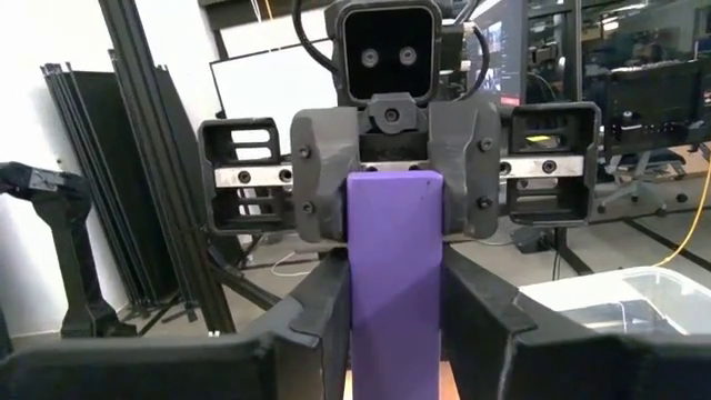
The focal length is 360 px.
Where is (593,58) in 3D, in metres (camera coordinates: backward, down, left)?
(-3.262, -1.294, -2.105)

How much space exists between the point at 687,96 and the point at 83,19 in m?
3.72

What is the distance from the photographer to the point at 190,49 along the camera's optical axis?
3.12m

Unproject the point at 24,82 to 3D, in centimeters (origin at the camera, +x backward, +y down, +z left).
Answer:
(-223.2, -73.2, 210.5)

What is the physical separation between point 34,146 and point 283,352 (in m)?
3.07

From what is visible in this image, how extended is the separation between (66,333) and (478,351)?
0.81 meters

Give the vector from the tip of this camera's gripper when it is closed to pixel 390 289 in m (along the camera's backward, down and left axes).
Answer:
(0.015, 0.005, 0.003)

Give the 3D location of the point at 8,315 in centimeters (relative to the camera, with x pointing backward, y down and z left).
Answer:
(-244.3, 78.0, 241.3)

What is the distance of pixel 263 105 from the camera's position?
310.3 centimetres

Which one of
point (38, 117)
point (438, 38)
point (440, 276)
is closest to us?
point (440, 276)

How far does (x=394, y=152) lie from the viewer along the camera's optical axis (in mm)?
170

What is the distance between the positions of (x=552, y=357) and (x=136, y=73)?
0.60 meters

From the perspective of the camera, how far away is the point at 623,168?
2950 millimetres

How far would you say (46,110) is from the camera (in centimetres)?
232.0

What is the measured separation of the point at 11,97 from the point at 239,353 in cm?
309.1

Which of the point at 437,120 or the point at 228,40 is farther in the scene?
the point at 228,40

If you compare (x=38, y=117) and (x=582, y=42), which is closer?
(x=38, y=117)

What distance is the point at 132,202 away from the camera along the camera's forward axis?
8.563 feet

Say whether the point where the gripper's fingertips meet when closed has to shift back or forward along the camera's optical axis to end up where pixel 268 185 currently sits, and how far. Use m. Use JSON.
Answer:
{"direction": "forward", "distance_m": 0.062}

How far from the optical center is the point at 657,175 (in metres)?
3.11

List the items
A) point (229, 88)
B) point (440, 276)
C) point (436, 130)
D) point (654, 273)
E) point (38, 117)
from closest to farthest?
point (440, 276), point (436, 130), point (654, 273), point (38, 117), point (229, 88)

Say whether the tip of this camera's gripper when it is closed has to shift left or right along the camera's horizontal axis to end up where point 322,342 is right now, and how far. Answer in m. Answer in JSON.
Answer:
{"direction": "left", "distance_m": 0.017}

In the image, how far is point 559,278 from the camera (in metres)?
2.22

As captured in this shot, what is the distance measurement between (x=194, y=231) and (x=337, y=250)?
0.53 metres

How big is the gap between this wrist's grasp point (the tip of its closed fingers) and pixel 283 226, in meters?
0.08

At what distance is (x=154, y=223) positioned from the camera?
2765 mm

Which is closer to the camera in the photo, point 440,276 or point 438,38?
point 440,276
